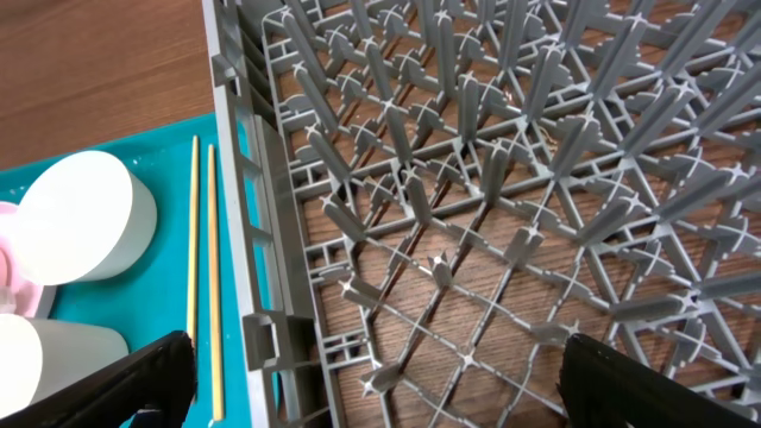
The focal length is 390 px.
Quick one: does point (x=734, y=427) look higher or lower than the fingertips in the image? Lower
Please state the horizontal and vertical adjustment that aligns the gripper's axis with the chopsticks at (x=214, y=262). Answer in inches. 5.6 in to the left / 4.3 in down
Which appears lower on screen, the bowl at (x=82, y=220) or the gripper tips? The gripper tips
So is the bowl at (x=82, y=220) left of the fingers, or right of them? Left
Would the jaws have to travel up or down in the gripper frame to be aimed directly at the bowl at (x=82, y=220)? Down
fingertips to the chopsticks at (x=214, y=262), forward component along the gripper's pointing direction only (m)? 0.214 m
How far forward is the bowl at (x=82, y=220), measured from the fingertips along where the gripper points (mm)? 221 mm
